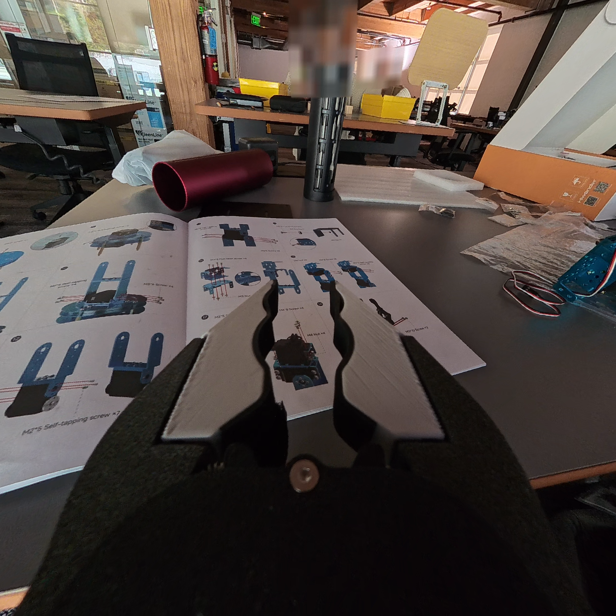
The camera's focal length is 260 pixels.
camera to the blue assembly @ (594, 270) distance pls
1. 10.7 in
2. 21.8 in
1
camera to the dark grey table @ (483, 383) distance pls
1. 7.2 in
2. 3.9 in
1
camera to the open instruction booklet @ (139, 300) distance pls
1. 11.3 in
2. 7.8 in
2
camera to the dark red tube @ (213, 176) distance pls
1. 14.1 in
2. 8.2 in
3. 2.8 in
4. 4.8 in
1
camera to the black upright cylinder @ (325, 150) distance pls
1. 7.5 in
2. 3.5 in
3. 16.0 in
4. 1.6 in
3
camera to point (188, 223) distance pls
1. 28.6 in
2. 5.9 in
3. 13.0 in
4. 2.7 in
3
